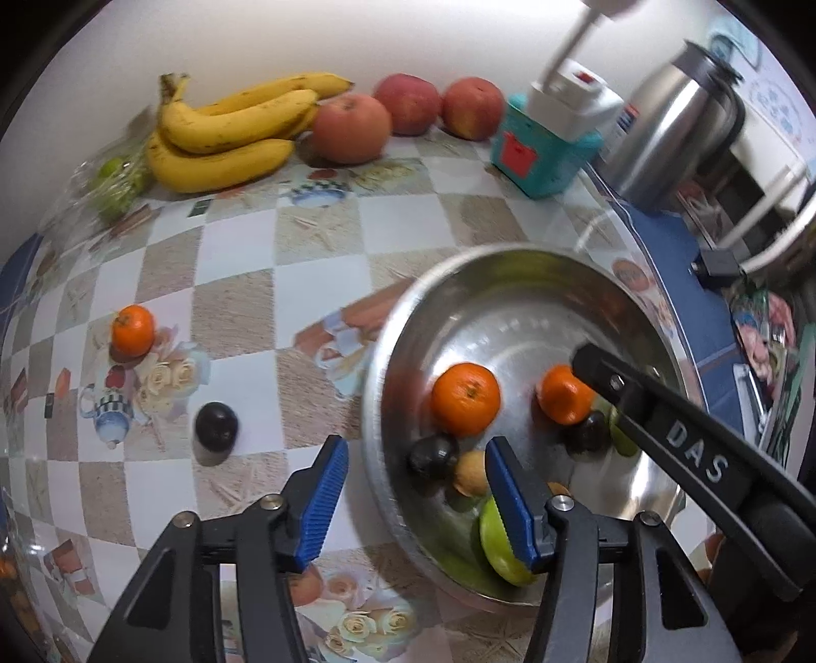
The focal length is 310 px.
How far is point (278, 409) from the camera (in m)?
0.170
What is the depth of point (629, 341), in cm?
20.4
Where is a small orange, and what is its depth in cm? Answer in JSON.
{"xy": [465, 397], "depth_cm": 15.3}
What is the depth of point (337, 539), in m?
0.150
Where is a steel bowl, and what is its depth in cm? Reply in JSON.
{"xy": [514, 309], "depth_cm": 21.0}
